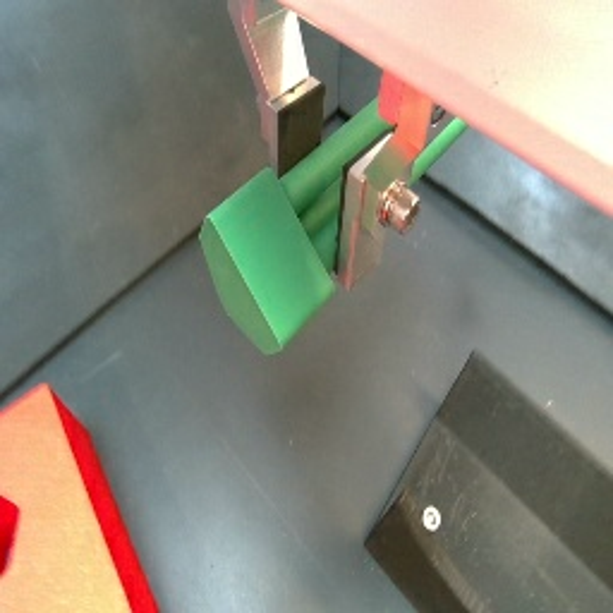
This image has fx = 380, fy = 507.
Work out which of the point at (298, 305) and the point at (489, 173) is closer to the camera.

The point at (298, 305) is closer to the camera.

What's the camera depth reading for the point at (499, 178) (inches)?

12 inches, roughly.

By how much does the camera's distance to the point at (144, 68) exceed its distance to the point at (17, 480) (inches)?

The point at (144, 68) sits 4 inches further back.

